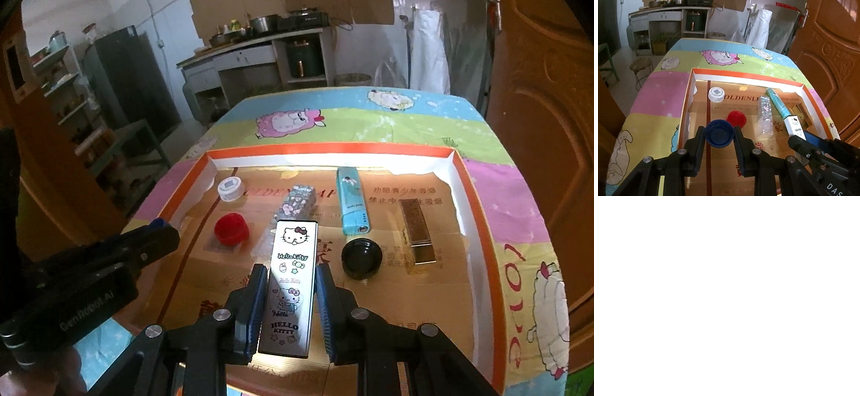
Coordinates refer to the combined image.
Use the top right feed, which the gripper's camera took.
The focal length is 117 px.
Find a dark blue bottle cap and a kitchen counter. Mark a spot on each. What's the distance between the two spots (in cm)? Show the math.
Dark blue bottle cap: at (718, 135), depth ≈ 11.8 cm
Kitchen counter: at (668, 12), depth ≈ 103.8 cm
Difference in the image plane ≈ 128.1 cm
Depth difference = 103.8 - 11.8 = 92.0 cm
Total distance = √(difference in the image plane² + depth difference²) = √(128.1² + 92.0²) = 157.7 cm
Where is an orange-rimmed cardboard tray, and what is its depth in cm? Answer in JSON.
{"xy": [747, 76], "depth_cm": 24.5}
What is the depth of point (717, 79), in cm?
24.6
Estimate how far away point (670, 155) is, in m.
0.073
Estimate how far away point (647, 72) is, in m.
1.201
